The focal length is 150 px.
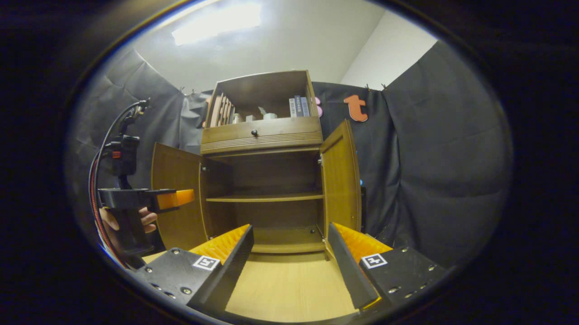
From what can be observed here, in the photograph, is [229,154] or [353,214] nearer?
[353,214]

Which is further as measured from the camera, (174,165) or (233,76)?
(233,76)

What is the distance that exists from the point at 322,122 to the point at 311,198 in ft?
1.798

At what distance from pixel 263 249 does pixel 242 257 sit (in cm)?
54.1

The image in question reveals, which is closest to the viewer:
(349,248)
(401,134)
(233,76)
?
(349,248)

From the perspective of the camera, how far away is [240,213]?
2.529ft

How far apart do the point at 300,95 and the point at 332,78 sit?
1.545 m

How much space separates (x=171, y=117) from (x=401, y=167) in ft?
4.731

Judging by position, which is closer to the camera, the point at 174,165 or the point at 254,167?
the point at 174,165

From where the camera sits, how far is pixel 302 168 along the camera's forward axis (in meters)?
0.800

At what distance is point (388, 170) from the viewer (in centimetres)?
74.9

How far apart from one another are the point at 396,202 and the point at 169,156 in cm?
115.1

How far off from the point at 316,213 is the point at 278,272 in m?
0.439

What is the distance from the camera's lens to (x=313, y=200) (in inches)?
30.93

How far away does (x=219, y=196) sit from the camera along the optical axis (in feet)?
2.055

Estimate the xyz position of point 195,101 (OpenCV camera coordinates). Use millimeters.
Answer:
(-681, -523, 777)

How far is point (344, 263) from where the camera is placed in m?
0.081

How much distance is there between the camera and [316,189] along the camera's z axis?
693 millimetres

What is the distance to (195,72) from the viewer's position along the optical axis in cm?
118.7

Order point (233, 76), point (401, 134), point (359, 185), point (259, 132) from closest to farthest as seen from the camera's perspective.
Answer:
point (359, 185) → point (259, 132) → point (401, 134) → point (233, 76)

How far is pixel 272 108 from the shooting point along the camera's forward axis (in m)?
0.819

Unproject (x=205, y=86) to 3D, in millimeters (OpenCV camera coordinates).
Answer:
(-1205, -1280, 1494)

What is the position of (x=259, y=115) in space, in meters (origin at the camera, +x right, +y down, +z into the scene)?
(-0.187, -0.346, 0.817)
